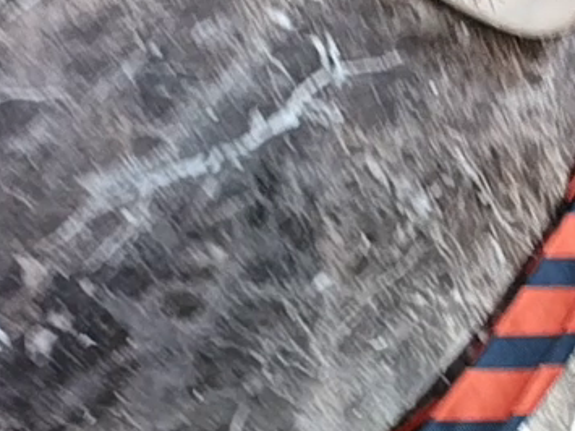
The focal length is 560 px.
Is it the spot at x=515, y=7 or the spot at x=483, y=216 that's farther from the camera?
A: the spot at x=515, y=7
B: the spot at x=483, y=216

A

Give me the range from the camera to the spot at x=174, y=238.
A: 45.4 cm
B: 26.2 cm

B

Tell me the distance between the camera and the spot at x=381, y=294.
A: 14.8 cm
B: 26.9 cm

B

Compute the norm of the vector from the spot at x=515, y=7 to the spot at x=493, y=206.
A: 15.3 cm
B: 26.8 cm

A

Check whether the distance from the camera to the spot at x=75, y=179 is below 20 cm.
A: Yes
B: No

B

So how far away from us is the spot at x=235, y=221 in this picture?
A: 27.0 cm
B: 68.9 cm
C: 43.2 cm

A

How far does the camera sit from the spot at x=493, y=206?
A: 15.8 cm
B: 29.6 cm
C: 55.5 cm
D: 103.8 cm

B

